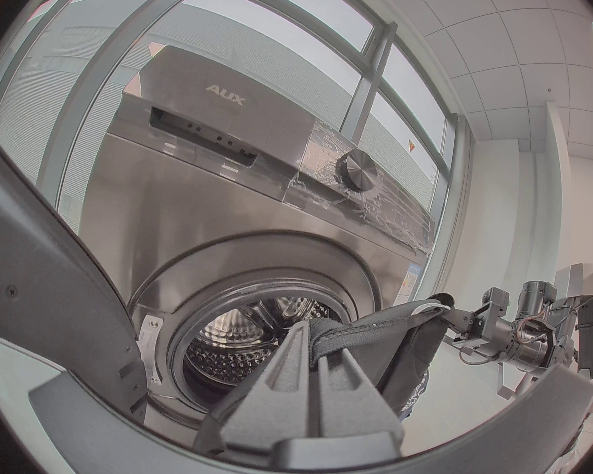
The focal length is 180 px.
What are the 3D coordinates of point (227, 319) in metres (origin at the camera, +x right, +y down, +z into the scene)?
(-0.222, 0.262, 0.520)

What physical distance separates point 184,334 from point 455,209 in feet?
7.823

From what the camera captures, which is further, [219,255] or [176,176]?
[219,255]

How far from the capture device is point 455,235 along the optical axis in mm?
1600

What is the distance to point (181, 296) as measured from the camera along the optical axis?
0.605 feet

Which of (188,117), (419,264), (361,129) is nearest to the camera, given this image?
(188,117)

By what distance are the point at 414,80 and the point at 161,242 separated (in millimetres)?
2351

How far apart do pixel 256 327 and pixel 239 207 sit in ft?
1.684

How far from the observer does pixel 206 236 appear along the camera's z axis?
178 millimetres

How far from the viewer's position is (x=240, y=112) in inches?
6.05

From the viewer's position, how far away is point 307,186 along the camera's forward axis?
0.201 meters

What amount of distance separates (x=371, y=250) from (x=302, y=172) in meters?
0.168

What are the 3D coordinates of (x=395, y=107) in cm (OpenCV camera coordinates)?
(85.0, -113.2, 118.3)

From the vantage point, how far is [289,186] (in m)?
0.195

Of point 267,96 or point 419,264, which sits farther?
point 419,264

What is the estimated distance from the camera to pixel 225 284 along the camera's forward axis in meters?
0.203

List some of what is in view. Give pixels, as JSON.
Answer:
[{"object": "black garment", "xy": [378, 330]}]

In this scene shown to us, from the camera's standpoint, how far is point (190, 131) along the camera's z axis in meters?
0.145
